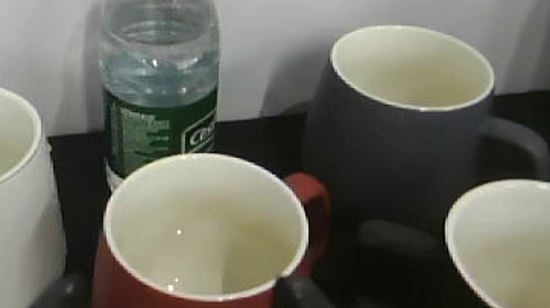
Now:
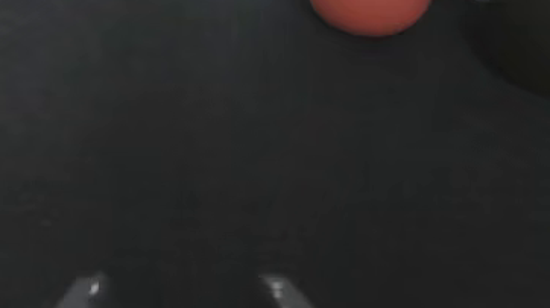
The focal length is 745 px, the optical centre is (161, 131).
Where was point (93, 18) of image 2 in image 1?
out of view
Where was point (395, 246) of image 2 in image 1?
out of view
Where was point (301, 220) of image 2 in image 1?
out of view
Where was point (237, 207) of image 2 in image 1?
out of view
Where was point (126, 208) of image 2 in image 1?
out of view
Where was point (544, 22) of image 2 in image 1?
out of view
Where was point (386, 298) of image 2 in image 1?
out of view
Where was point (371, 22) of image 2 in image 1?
out of view
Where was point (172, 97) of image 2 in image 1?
out of view
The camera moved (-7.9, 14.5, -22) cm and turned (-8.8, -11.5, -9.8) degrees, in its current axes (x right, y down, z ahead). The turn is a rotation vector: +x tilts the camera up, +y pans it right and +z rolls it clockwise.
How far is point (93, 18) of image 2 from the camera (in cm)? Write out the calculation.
Match in image 1: out of view, so can't triangulate
Depth ≈ 52.6 cm
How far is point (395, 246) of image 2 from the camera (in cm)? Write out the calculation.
Match in image 1: out of view, so can't triangulate
Depth ≈ 39.3 cm
